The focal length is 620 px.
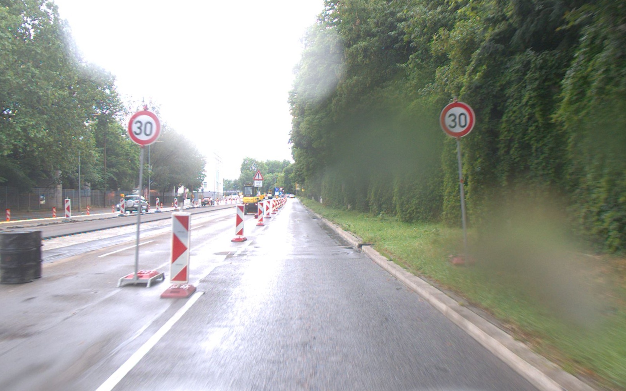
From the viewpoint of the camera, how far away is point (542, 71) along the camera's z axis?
45.9 feet

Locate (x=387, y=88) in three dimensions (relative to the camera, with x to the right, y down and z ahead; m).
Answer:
(4.19, -5.78, 34.72)

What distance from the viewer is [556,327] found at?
233 inches

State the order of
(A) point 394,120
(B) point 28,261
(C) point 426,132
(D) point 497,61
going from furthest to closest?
(A) point 394,120 > (C) point 426,132 > (D) point 497,61 > (B) point 28,261

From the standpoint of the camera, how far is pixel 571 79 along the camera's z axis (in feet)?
37.5

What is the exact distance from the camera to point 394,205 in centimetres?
3275

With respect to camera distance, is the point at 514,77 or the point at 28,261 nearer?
the point at 28,261

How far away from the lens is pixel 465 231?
1789 cm

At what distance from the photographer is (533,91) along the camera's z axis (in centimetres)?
1393

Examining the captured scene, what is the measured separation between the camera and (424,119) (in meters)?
26.1

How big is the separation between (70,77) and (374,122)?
34.7 metres

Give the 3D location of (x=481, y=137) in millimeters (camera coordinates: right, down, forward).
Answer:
(4133, -1364, 15066)

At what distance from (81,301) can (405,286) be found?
17.4 ft

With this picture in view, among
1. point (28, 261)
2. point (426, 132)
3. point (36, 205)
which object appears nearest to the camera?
point (28, 261)

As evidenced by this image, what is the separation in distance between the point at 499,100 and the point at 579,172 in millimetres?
3559

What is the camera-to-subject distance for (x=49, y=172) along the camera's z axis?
208 ft

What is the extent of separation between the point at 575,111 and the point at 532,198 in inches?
126

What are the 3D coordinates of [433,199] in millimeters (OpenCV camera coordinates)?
(5032, 170, 25814)

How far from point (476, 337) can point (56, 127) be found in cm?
5247

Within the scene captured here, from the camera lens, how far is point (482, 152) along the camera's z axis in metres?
14.9

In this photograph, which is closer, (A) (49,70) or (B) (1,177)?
(A) (49,70)

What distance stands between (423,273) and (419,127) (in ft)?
50.6

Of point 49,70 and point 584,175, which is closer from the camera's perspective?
point 584,175
